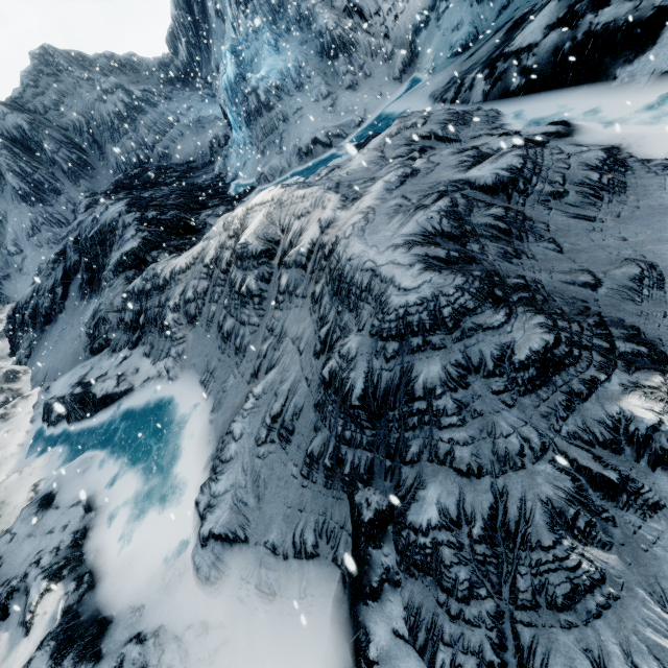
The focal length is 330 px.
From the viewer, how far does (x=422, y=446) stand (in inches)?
106

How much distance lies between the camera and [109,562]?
4.83 m

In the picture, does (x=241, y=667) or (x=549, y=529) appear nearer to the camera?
(x=549, y=529)

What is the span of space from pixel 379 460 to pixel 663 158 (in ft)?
17.3

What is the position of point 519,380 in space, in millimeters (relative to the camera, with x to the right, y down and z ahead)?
(1357, 340, 2447)

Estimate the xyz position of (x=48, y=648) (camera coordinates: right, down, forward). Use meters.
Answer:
(-3.33, 3.67, 3.90)

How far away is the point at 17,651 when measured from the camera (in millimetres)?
4301

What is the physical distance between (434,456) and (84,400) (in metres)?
8.67

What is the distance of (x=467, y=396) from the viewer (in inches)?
101

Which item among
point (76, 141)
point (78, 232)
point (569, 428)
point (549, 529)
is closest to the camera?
point (549, 529)

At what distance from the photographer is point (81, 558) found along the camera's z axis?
16.3 feet

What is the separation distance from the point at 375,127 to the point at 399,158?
5882mm

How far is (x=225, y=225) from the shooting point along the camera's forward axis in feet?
24.6

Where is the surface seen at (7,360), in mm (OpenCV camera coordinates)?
(-13924, 1136, 14258)

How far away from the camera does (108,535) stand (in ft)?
17.2

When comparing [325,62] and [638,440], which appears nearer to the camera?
[638,440]

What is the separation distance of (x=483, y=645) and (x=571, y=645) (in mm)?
511

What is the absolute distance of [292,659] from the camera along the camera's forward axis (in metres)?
3.01

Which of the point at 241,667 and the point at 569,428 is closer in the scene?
the point at 569,428

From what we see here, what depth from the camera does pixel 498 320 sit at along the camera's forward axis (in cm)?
261

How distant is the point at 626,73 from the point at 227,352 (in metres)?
8.33

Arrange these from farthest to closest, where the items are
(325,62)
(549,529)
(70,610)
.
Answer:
(325,62) > (70,610) > (549,529)

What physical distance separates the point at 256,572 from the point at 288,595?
466 millimetres
